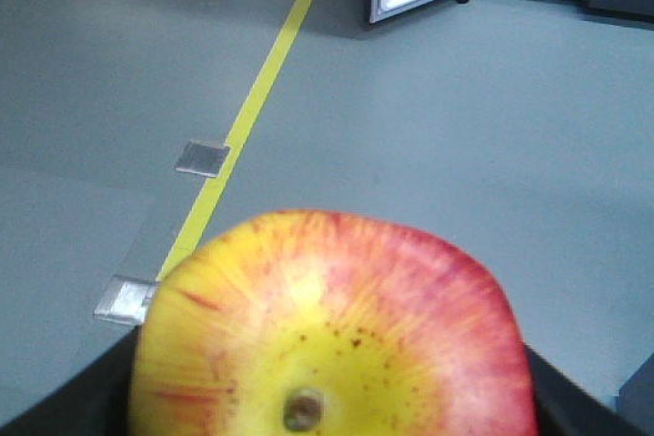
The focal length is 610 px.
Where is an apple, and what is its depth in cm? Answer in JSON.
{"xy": [331, 385], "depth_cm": 9.9}
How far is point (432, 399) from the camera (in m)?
0.096
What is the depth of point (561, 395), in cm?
9.8
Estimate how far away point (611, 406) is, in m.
1.207
